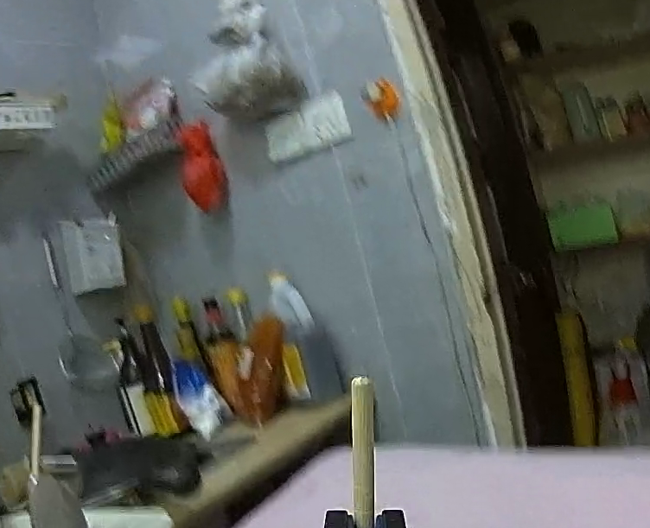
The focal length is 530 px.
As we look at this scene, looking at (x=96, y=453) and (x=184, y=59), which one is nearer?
(x=96, y=453)

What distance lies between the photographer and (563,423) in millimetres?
1565

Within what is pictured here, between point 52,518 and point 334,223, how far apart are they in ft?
2.609

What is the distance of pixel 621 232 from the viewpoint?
177.2 cm

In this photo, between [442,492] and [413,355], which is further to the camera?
[413,355]

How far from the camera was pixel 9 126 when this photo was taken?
0.910 m

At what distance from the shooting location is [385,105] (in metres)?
0.899

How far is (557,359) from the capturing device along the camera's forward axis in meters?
1.601

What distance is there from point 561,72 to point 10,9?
6.271ft

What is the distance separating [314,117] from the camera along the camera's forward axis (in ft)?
3.200

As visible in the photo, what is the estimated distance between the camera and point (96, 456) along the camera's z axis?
723 mm

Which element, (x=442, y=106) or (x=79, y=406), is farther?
(x=79, y=406)

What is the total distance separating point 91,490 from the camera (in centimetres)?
63.7

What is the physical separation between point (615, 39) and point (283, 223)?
162.4cm

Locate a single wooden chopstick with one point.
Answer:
(362, 451)

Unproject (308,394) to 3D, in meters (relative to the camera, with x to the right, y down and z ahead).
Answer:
(-0.031, 0.229, 0.921)

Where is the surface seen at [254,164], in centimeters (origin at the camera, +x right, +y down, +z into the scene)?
(-14.1, -20.4, 106.1)

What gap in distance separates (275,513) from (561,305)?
1.727 meters
